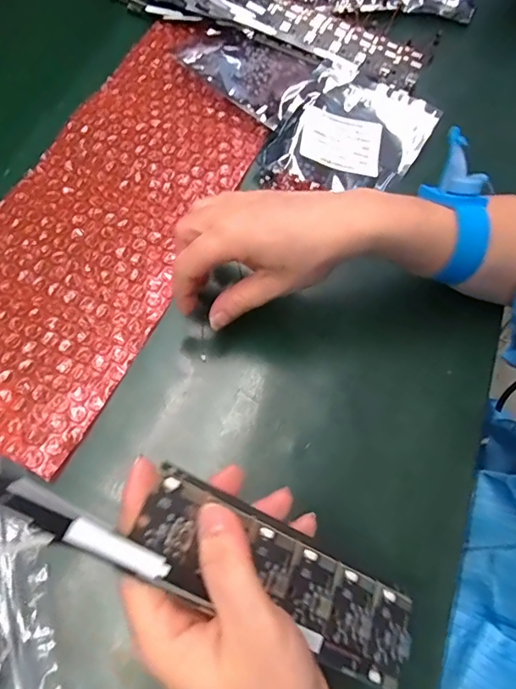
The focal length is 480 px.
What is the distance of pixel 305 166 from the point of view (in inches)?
13.27

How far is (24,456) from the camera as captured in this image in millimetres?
249

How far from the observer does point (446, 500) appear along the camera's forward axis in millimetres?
256

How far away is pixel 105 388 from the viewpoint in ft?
0.894

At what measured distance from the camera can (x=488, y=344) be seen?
0.300m

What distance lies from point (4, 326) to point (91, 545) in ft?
0.592

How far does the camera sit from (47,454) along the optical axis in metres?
0.251

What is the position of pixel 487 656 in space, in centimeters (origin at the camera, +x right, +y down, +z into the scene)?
(12.0, 16.3, 25.9)

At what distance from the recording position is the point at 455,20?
421mm

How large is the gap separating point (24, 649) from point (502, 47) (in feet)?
1.758

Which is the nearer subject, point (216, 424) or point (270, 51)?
point (216, 424)

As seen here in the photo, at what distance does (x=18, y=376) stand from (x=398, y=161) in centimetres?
29.5

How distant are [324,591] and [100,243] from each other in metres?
0.239

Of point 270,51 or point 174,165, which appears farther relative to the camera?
point 270,51

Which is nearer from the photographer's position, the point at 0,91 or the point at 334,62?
the point at 334,62

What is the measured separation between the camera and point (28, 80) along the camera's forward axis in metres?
0.779

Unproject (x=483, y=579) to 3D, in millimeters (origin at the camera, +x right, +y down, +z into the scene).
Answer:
(130, 135, 285)

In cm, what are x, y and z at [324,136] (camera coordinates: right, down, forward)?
(4.9, -15.3, 34.7)

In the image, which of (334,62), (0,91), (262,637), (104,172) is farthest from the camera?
(0,91)

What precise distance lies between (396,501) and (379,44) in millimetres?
362

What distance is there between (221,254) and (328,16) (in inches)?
12.14

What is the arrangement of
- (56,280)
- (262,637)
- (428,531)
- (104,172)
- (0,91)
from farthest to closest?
(0,91) > (104,172) > (56,280) > (428,531) > (262,637)

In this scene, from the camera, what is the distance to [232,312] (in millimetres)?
263
